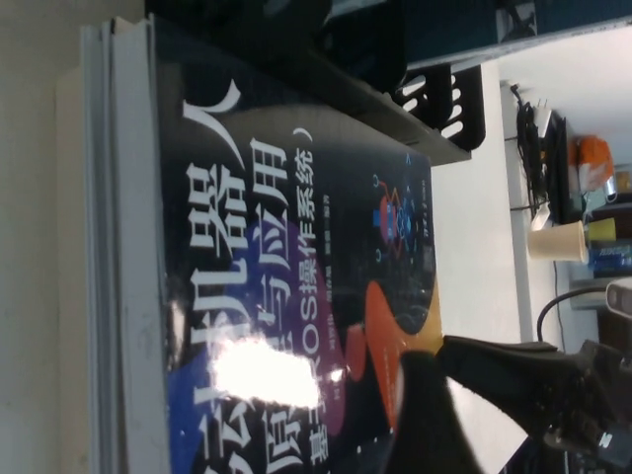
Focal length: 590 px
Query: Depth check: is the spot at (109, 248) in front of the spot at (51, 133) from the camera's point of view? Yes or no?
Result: Yes.
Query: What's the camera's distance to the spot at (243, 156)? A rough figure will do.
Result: 24 cm.
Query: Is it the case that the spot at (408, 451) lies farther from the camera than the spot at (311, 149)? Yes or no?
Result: No.
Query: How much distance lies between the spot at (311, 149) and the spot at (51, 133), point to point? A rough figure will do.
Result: 11 cm.
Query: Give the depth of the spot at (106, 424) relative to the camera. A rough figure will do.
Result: 21 cm.
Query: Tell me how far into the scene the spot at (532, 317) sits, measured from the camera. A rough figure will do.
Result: 117 cm.
